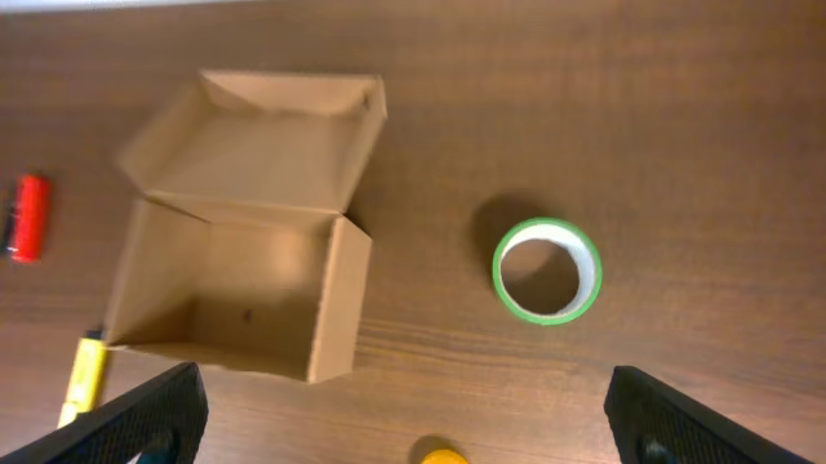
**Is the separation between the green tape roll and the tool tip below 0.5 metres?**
yes

